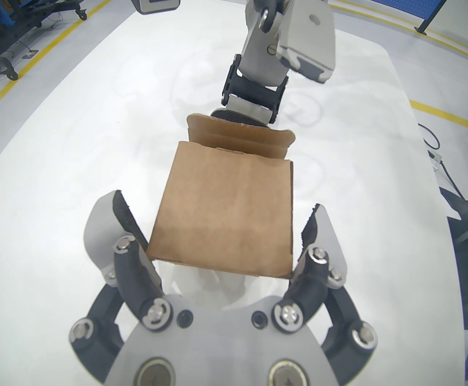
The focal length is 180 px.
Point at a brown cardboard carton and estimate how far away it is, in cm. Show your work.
Location: (225, 215)
Edges: (217, 270), (242, 124)
Apparent size = √((242 - 217)² + (270 - 124)²) = 148 px
Real size ≈ 9.2 cm
Depth = focal length × real size / apparent size = 180 × 9.2 / 148 = 11.2 cm
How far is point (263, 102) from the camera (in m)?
0.152
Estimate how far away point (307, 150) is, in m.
0.235
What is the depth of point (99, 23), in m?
1.528
